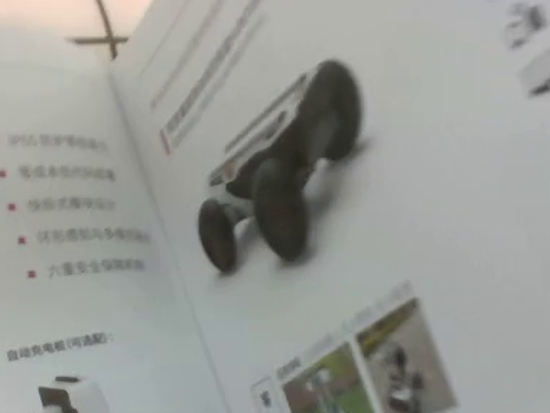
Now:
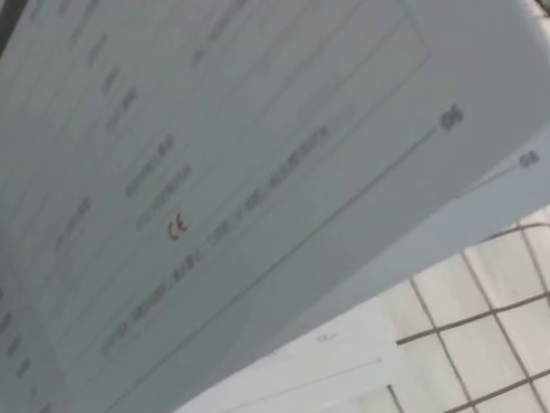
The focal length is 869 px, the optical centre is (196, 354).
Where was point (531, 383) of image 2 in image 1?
out of view
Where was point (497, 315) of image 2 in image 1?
out of view
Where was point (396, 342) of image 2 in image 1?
out of view
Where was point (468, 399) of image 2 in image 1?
out of view
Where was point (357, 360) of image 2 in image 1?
out of view
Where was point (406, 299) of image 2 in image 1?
out of view
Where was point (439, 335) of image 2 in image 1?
out of view
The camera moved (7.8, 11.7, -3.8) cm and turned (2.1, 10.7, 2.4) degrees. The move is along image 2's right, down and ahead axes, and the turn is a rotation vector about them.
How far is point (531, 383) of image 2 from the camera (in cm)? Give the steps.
In image 1: out of view, so can't triangulate
Estimated depth ≈ 45.9 cm
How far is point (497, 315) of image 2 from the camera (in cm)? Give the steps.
In image 1: out of view, so can't triangulate
Estimated depth ≈ 46.8 cm
